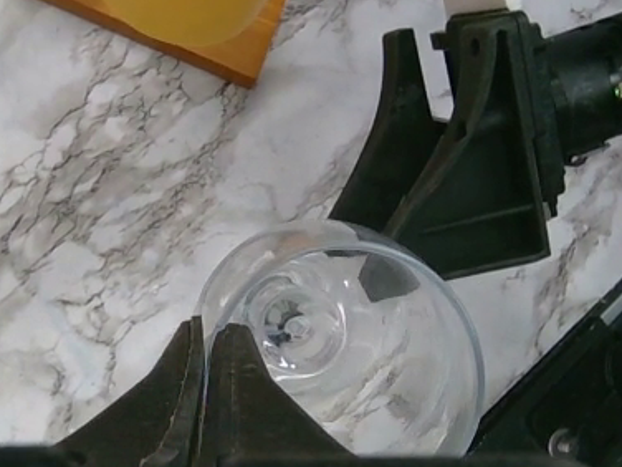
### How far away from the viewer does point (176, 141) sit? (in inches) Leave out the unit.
17.5

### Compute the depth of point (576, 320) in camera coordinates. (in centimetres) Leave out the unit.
52.9

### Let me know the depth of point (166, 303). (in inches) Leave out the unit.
16.5

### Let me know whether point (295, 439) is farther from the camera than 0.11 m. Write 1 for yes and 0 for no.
0

